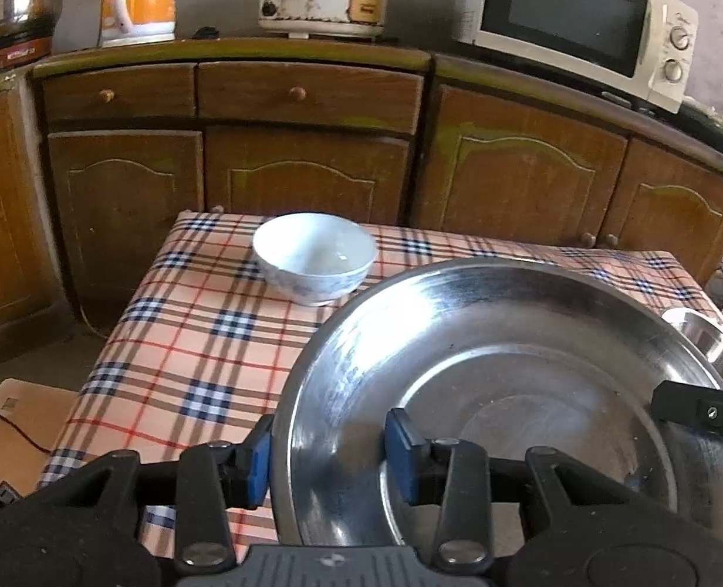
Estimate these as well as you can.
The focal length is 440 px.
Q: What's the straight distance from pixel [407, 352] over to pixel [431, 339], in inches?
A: 0.5 in
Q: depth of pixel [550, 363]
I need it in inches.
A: 7.6 in
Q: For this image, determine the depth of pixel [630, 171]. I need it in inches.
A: 27.6 in
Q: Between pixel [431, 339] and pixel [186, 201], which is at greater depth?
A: pixel [186, 201]
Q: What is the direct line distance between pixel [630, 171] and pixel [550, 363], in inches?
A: 28.1 in
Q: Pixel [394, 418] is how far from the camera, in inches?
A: 5.5 in
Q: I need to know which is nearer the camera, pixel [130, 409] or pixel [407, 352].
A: pixel [407, 352]
